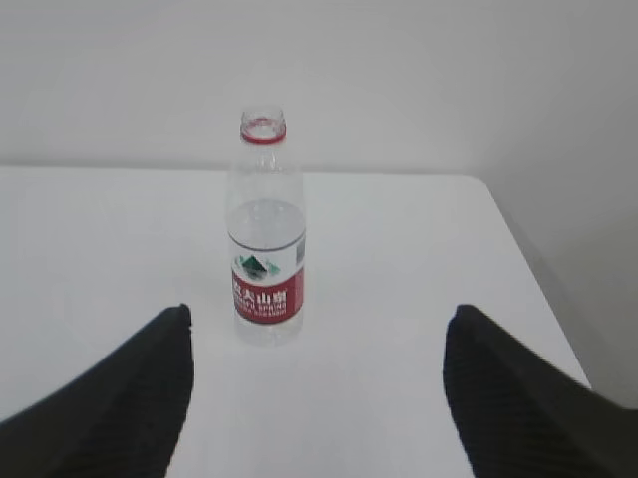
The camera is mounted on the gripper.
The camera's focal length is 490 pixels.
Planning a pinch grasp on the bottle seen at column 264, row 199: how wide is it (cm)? 5.8 cm
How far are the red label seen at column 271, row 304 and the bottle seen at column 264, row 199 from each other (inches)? 3.9 in
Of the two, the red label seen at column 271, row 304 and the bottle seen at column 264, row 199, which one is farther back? the red label
